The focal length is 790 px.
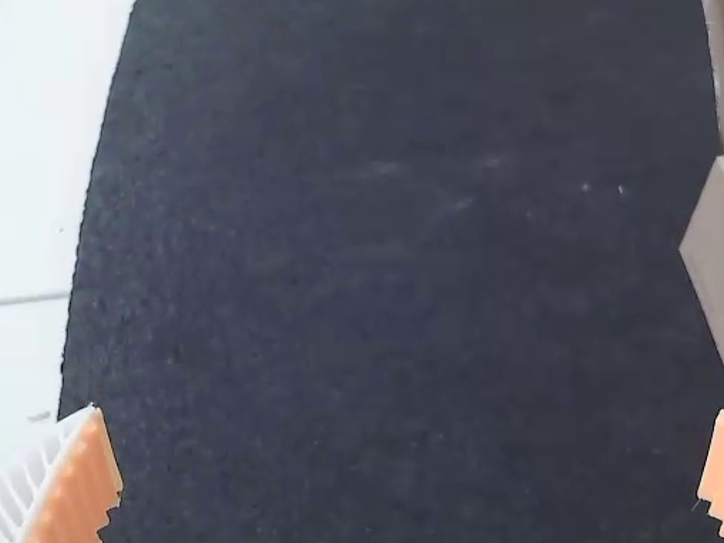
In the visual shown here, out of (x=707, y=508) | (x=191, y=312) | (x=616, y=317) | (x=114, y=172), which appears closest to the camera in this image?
(x=707, y=508)

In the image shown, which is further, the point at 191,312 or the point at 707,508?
the point at 191,312

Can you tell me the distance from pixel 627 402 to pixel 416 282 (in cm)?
12.0

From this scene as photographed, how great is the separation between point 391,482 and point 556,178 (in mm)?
183

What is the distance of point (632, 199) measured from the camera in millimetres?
397

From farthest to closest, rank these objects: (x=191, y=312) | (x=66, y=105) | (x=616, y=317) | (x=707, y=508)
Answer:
1. (x=66, y=105)
2. (x=191, y=312)
3. (x=616, y=317)
4. (x=707, y=508)

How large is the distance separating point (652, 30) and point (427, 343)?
0.257 metres

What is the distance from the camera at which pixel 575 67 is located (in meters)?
0.444

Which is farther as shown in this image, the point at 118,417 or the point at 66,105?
the point at 66,105

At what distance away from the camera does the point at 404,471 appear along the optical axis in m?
0.347

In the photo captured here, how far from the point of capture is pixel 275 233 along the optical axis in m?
0.413

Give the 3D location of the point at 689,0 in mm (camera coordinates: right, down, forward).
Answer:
(219, -188, 465)

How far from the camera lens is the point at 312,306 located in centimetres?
39.1

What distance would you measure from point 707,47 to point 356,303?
0.280 metres

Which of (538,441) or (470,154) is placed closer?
(538,441)

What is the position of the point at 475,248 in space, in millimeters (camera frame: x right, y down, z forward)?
(57, -12, 395)

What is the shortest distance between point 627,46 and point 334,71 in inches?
7.19

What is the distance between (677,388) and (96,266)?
12.42 inches

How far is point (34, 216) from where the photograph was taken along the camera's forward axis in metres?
0.452

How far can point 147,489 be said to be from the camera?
0.357 meters

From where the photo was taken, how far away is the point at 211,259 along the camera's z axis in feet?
1.350

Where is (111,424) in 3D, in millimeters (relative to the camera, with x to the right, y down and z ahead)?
(-129, 76, 375)

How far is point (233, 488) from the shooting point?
13.90 inches
